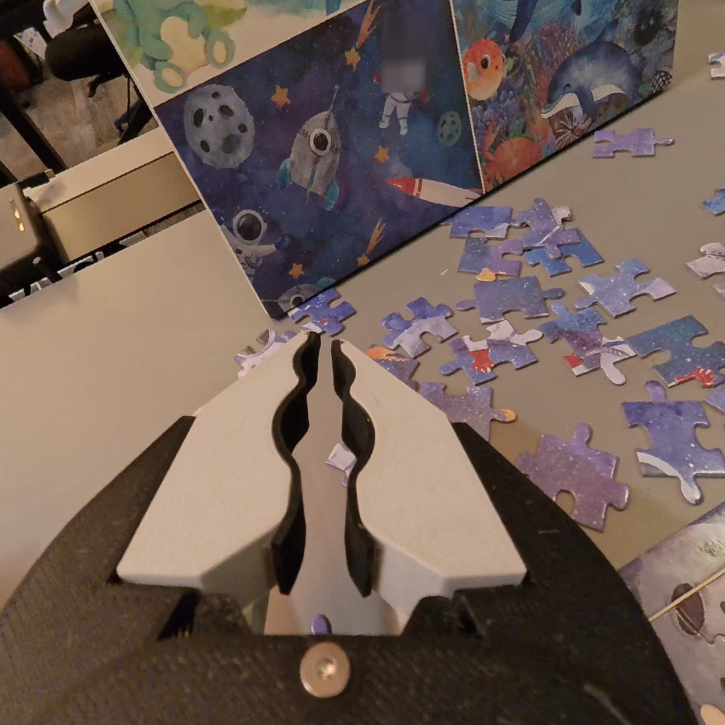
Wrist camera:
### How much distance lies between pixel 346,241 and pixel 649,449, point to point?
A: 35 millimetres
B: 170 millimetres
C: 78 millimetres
B

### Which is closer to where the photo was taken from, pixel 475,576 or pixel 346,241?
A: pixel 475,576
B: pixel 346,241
A

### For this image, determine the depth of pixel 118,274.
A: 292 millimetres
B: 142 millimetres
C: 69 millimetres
A

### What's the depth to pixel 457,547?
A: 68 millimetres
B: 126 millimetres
A

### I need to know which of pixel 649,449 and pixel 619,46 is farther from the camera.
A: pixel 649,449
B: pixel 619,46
B

